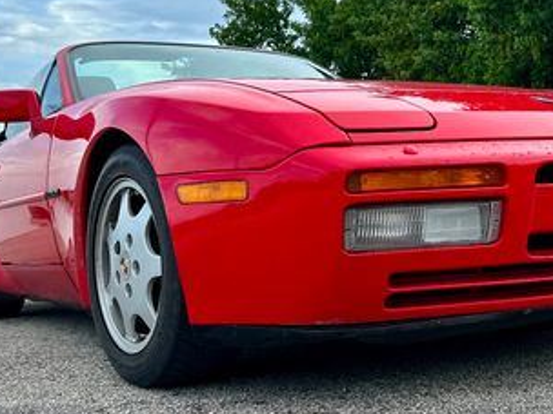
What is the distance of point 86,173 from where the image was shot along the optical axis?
120 inches

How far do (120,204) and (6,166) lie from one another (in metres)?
1.46

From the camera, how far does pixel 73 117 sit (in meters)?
3.27

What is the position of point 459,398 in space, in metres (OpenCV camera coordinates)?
(0.46, 0.49, 2.30)

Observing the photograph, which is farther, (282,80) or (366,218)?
(282,80)

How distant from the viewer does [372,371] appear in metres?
2.69

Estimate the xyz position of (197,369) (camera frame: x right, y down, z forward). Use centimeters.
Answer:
(-22, 46, 258)

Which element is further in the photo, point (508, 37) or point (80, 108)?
point (508, 37)

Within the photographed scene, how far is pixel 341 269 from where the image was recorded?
2176mm

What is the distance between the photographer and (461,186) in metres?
2.22

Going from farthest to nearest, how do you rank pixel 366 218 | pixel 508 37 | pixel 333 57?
pixel 333 57 > pixel 508 37 > pixel 366 218

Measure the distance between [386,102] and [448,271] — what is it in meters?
0.48

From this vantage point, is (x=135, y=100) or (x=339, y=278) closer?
(x=339, y=278)

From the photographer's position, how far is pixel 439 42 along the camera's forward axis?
56.7ft

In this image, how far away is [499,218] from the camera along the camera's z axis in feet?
7.47

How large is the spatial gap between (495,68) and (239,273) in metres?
12.7

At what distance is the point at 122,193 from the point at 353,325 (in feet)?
3.18

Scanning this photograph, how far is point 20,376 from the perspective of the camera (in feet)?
9.81

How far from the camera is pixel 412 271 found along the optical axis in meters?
2.23

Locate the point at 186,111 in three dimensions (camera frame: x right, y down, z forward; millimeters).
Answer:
(-245, -261, 2489)

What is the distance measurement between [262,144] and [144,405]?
0.78 metres

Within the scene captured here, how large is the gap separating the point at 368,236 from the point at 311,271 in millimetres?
160

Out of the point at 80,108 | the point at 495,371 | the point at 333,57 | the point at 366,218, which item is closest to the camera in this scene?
the point at 366,218
